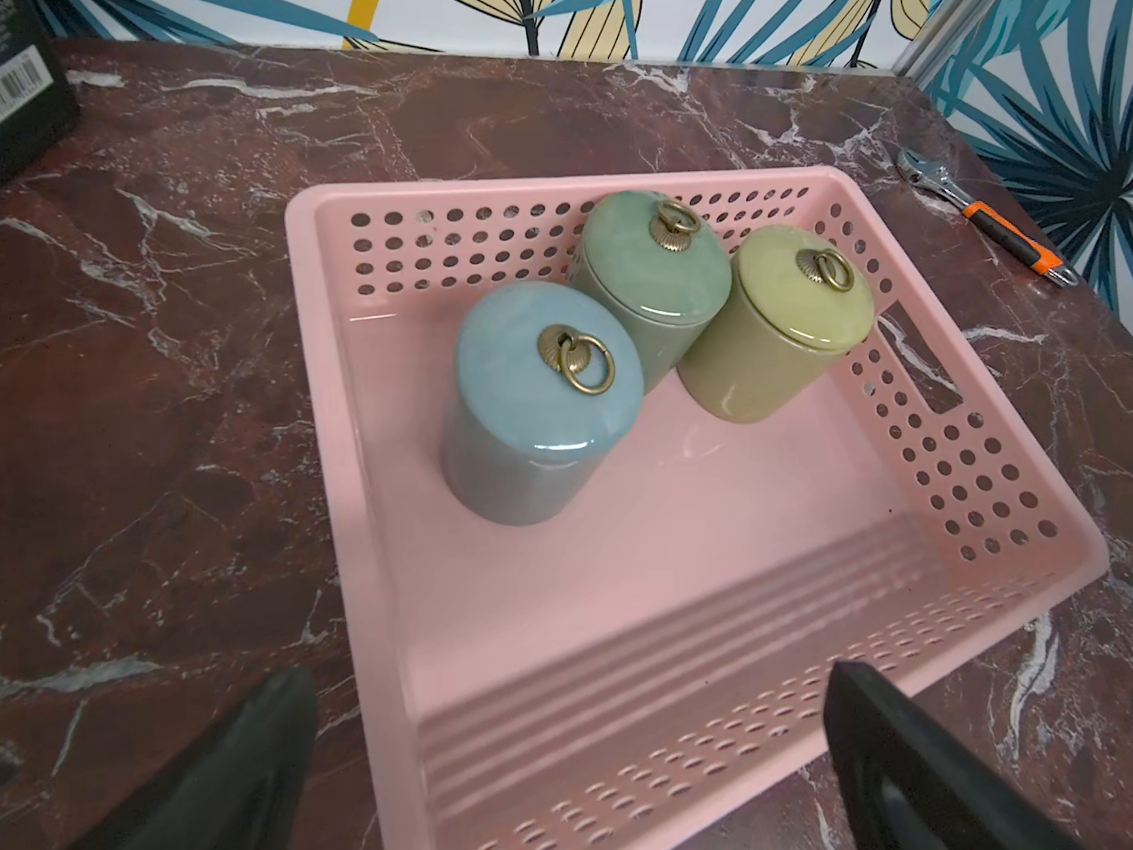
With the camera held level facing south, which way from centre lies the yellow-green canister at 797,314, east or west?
west
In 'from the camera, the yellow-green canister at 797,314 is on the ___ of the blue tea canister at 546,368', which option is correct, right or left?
right
